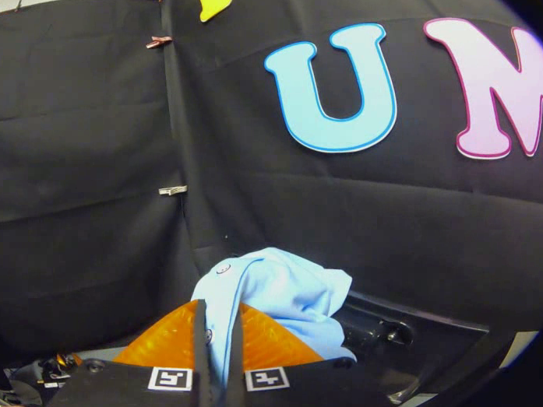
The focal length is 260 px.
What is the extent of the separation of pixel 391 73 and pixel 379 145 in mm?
174

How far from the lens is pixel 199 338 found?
0.316ft

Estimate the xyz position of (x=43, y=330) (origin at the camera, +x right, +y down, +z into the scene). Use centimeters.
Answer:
(-82.3, 58.6, 54.9)

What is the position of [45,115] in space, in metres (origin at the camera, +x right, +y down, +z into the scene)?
(-0.718, -0.336, 0.538)

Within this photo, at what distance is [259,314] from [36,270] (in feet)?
2.947

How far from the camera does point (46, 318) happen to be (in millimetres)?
567

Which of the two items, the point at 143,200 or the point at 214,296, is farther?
the point at 143,200

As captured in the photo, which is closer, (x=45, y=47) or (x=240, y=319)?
(x=240, y=319)

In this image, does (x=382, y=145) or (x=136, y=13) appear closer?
(x=382, y=145)

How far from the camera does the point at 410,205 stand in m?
0.473

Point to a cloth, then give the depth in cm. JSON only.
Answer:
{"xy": [285, 295], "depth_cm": 15.3}

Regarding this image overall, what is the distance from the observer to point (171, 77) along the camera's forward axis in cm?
85.8

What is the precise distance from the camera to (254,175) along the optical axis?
0.753m

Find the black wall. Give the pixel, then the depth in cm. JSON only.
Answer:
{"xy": [44, 163], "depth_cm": 55.6}

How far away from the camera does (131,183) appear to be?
79.6cm

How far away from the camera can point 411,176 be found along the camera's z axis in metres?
0.454

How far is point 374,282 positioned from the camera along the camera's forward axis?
1.879 ft

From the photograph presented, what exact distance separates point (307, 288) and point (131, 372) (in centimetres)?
12.4

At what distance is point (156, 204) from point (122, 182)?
0.159m
